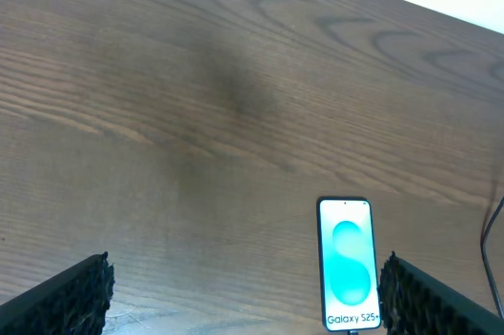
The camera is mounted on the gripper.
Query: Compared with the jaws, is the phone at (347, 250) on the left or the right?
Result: right
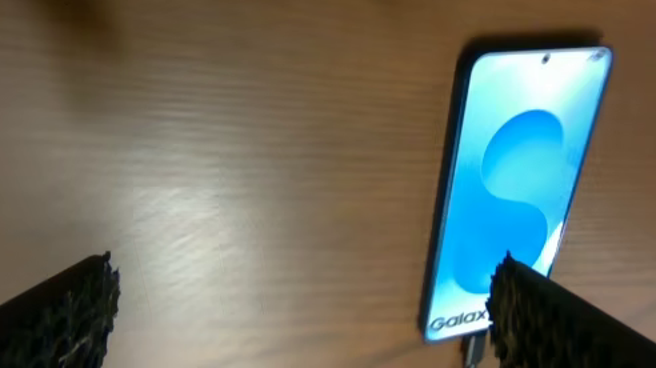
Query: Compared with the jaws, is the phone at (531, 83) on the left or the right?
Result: right
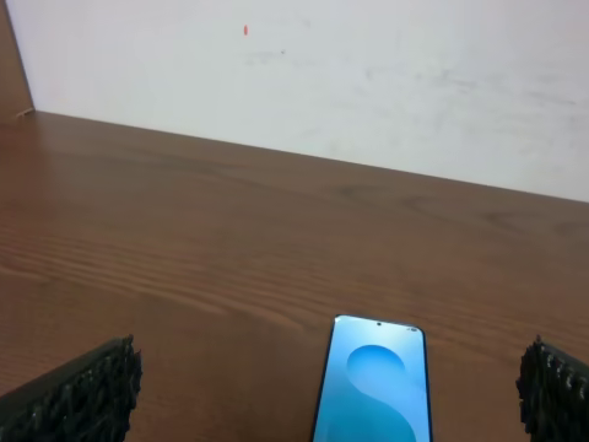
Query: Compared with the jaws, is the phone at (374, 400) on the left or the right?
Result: right
